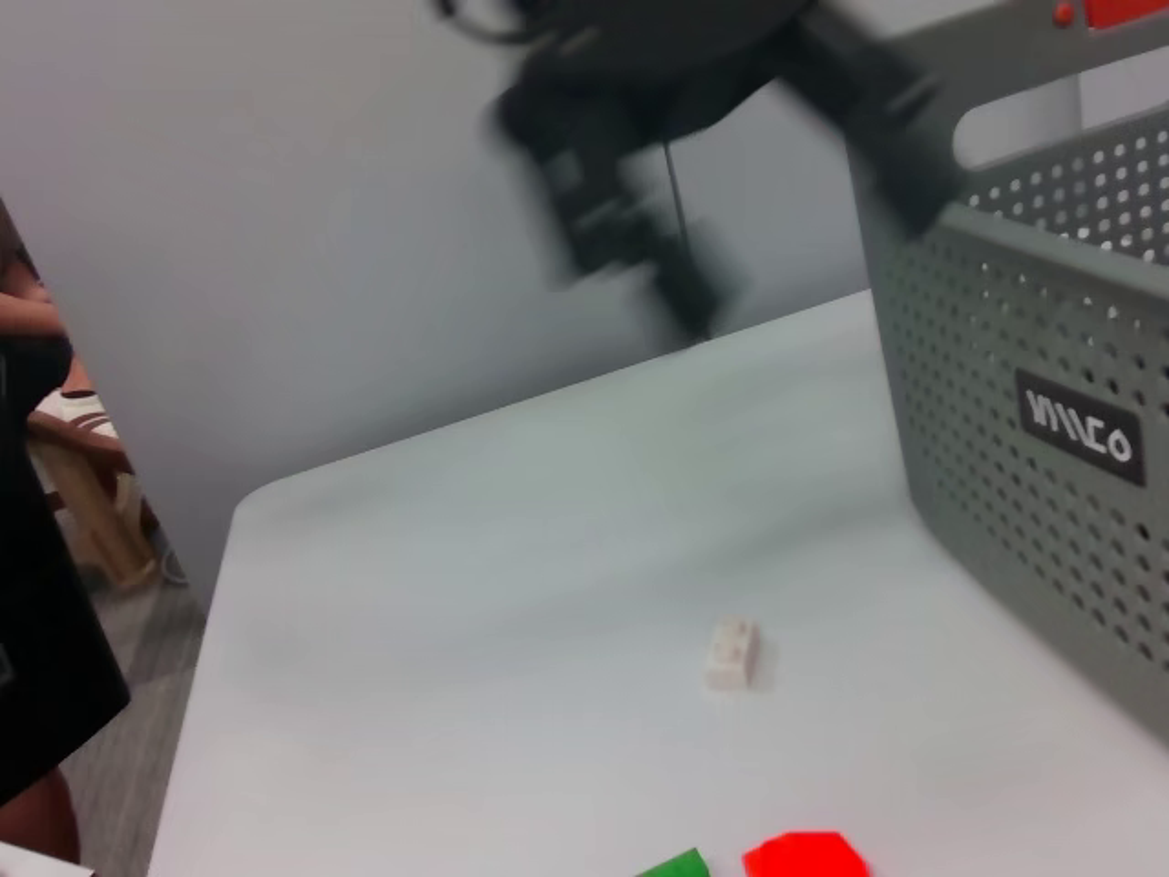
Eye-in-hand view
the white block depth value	43.0 centimetres
